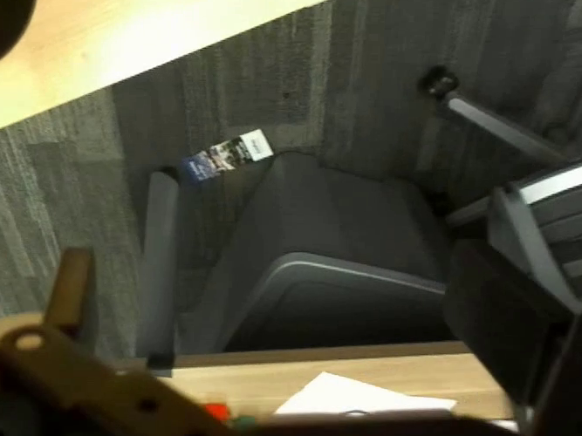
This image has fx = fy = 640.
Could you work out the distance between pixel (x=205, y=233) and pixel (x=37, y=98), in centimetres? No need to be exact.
Just about 110 centimetres.
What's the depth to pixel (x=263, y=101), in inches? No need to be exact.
I'd estimate 54 inches.
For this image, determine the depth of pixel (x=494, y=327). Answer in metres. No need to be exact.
It's about 0.15 metres away.
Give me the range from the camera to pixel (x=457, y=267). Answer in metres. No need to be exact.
Roughly 0.17 metres.
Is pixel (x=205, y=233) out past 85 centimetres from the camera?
Yes.
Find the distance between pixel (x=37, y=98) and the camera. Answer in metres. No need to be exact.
It's roughly 0.48 metres from the lens.
